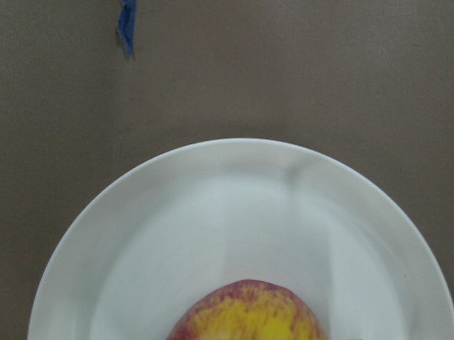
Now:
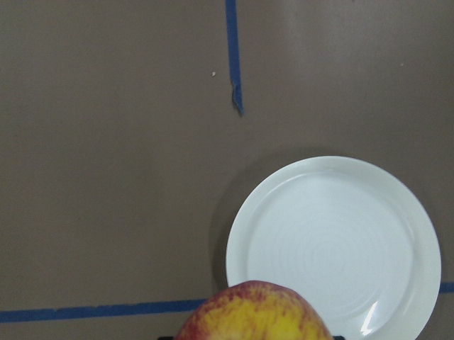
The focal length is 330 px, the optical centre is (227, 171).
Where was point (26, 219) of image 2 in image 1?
out of view
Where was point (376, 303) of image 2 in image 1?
out of view
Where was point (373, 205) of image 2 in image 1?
[345, 241]
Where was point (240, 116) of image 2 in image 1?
[127, 58]
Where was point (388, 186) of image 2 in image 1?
[376, 208]
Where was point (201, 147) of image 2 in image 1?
[52, 104]
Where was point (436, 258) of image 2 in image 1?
out of view
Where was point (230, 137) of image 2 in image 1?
[104, 92]
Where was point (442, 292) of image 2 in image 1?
out of view
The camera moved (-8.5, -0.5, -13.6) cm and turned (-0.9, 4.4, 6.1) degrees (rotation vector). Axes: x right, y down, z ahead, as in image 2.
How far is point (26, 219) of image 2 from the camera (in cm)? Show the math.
In image 1: out of view, so can't triangulate
Depth ≈ 28.6 cm
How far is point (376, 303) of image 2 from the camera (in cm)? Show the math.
In image 1: out of view, so can't triangulate
Depth ≈ 29.3 cm
